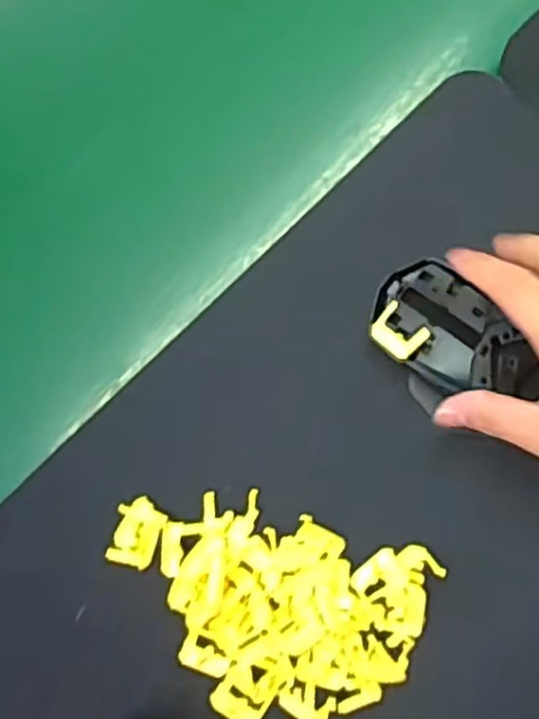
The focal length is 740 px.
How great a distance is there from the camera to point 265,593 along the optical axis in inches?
16.59

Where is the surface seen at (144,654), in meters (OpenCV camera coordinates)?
(-0.071, 0.170, 0.458)

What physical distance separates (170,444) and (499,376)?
0.648ft

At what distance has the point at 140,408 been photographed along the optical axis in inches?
17.57

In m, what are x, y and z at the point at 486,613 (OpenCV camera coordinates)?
(0.133, 0.154, 0.462)

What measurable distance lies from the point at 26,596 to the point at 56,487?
61mm

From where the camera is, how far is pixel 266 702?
16.68 inches

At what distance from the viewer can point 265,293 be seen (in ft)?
1.465

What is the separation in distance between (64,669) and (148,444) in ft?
0.420

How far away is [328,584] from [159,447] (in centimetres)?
12.6

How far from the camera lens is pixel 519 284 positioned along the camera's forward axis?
1.113 feet

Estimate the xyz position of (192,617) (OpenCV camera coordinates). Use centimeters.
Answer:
(-4.1, 14.0, 42.8)

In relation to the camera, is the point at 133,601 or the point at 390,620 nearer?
the point at 390,620

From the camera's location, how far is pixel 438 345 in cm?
39.6

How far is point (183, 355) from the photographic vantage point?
0.446 metres

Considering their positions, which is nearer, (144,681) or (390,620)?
(390,620)

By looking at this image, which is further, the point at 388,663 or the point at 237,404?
the point at 237,404

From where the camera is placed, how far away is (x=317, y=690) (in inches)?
16.65

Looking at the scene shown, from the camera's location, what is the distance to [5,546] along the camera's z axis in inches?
17.46

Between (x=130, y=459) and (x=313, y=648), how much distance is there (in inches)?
5.79

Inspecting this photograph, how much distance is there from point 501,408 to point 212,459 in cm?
18.7
